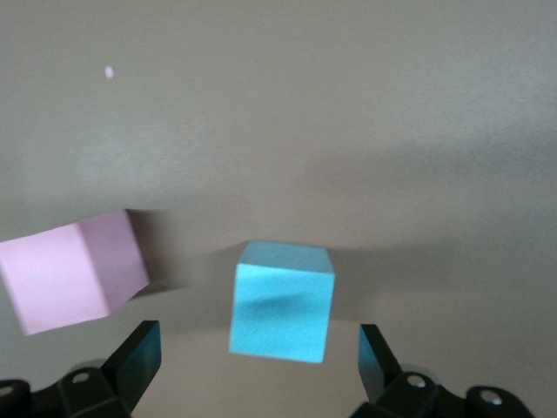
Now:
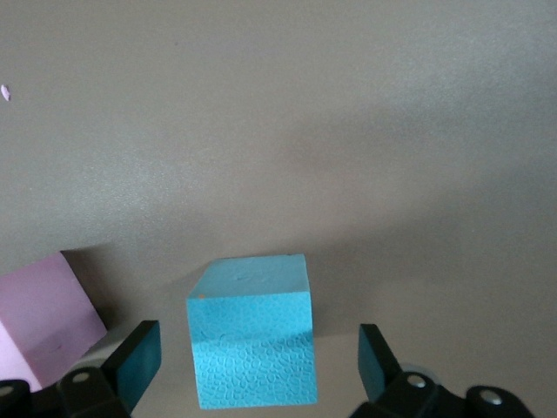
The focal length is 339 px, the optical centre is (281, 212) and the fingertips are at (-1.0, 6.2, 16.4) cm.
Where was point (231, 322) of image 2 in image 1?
[270, 287]
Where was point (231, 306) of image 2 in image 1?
[272, 275]
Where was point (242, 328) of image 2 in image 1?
[278, 293]
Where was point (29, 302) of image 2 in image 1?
[103, 245]
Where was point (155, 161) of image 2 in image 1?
[218, 151]
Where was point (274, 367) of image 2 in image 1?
[295, 328]
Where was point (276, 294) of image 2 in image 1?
[308, 272]
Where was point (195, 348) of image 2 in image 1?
[237, 303]
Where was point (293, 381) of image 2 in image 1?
[308, 342]
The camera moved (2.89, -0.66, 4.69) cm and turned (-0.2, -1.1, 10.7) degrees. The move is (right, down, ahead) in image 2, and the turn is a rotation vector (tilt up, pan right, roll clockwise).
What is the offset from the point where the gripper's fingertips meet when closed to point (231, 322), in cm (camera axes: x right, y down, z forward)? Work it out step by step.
Same point in image 1: (270, 287)
Lens distortion: small
Corrected for the turn = (270, 287) rotated by (0.2, 1.1, -10.7) degrees = (290, 286)
Parallax in x = 290 − 231 = 59 px
Pixels from centre = 290 − 281 = 9 px
Depth = (focal length × move right − pixels from centre × move ahead) ÷ parallax = (339 × 2.89 − 9 × 4.69) ÷ 59 = (979.71 − 42.21) ÷ 59 = 937.5 ÷ 59 = 15.9 cm
Right of the camera = (x − centre x) × depth ÷ focal length = (231 − 281) × 15.9 ÷ 339 = -2.3 cm
Down from the camera = (y − centre y) × depth ÷ focal length = (322 − 212) × 15.9 ÷ 339 = 5.2 cm
From the fingertips = (right, down, depth) − fingertips = (-2.3, 5.2, 15.9) − (-1.0, 6.2, 16.4) = (-1.3, -1.0, -0.5) cm
If I closed now, would that point be between the fingertips? maybe
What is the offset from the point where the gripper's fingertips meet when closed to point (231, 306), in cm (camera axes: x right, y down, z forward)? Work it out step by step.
Same point in image 1: (272, 275)
Lens distortion: small
Corrected for the turn = (272, 275) rotated by (0.2, 1.1, -10.7) degrees = (290, 274)
Parallax in x = 290 − 231 = 59 px
Pixels from centre = 290 − 281 = 9 px
Depth = (focal length × move right − pixels from centre × move ahead) ÷ parallax = (339 × 2.89 − 9 × 4.69) ÷ 59 = (979.71 − 42.21) ÷ 59 = 937.5 ÷ 59 = 15.9 cm
Right of the camera = (x − centre x) × depth ÷ focal length = (231 − 281) × 15.9 ÷ 339 = -2.3 cm
Down from the camera = (y − centre y) × depth ÷ focal length = (306 − 212) × 15.9 ÷ 339 = 4.4 cm
From the fingertips = (right, down, depth) − fingertips = (-2.3, 4.4, 15.9) − (-1.0, 6.2, 16.4) = (-1.3, -1.8, -0.5) cm
If I closed now, would that point be between the fingertips? no
